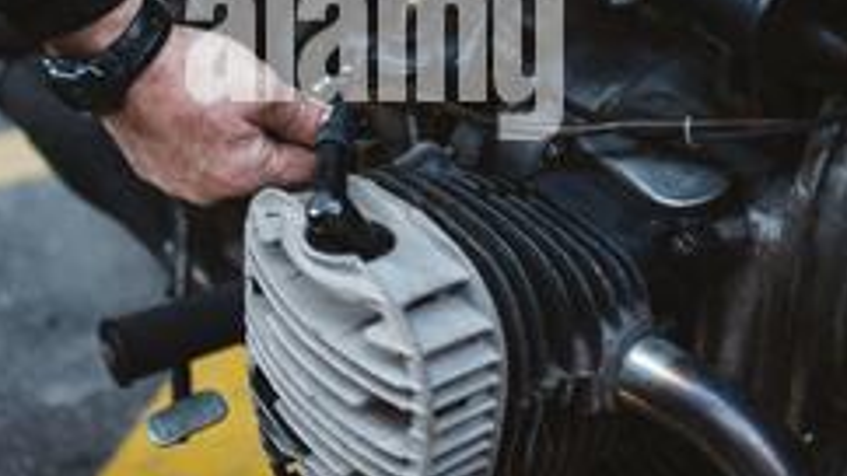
1. How far does the engine cover lie from the point of view of this shot? Give it in feet.
4.5 feet
2. What's the range from the camera to the wristwatch? Give it in feet.
5.0 feet
3. how far away is the wristwatch at [113, 64] from the engine cover at [432, 358]
Give it in feet.
1.0 feet
4. Give me the depth of the spot at [288, 5]. Give it in feet.
5.9 feet
5. Estimate the distance between the camera and the spot at [754, 456]. Give it in feet.
4.6 feet
6. Camera-to-spot at [603, 26] range? Give it in feet.
5.3 feet
